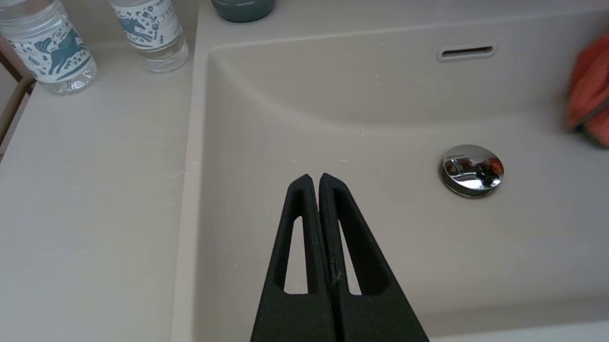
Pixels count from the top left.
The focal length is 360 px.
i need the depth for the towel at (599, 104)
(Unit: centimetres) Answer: 32.0 cm
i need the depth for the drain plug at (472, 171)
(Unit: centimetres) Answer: 33.5 cm
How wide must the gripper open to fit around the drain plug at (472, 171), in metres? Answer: 0.056 m
